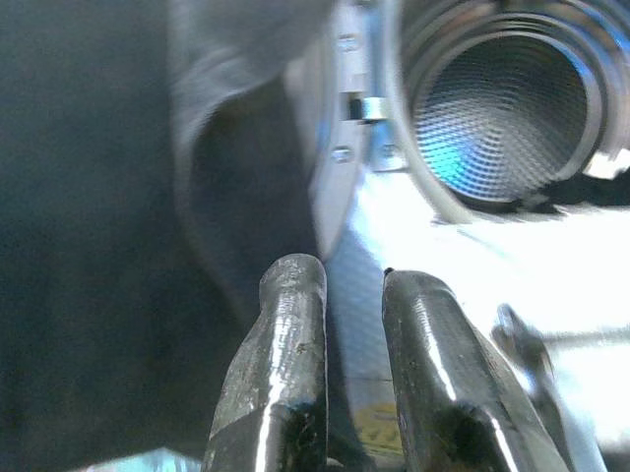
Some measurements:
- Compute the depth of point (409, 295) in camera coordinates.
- about 3.0 in
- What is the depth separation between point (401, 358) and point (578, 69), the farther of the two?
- about 23.9 in
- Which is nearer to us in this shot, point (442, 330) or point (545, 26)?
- point (442, 330)
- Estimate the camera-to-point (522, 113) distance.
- about 28.9 in
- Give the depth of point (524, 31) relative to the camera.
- about 27.0 in
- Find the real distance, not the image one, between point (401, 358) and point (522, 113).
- about 31.4 in
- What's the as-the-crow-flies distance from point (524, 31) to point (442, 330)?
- about 31.6 in
